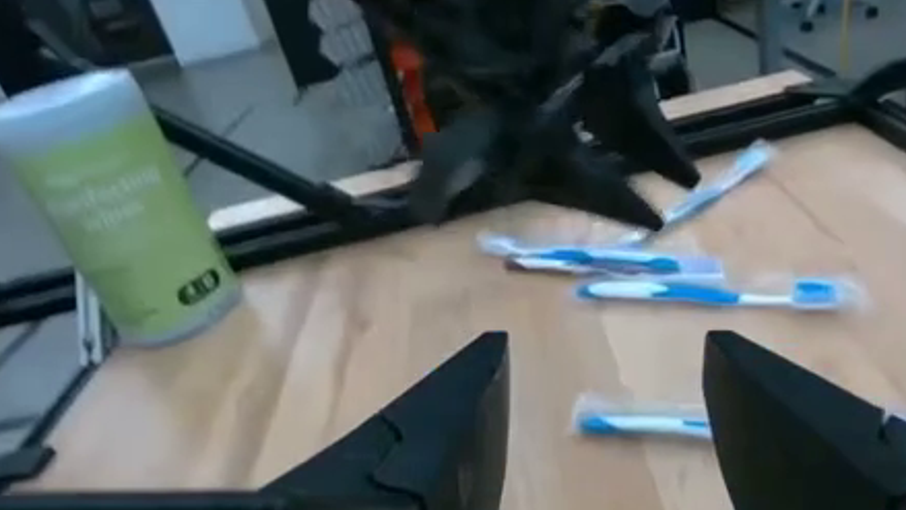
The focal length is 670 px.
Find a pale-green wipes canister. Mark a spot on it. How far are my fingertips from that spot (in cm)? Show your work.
Where the fingertips would meet: pixel (606, 355), depth ~ 10.9 cm
Pale-green wipes canister: pixel (77, 135), depth ~ 47.6 cm
Ahead = object depth - fingertip depth = 47.6 - 10.9 = 36.7 cm
Right of the fingertips ~ -34.7 cm
Down from the fingertips ~ -9.6 cm
Straight-line distance = sqrt(ahead**2 + right**2 + down**2) = sqrt(36.7**2 + (-34.7)**2 + (-9.6)**2) = 51.4 cm
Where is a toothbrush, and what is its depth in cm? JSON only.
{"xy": [816, 294], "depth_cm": 43.3}
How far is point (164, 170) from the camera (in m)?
0.532
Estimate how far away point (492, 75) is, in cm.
30.0
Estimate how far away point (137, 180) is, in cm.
51.0
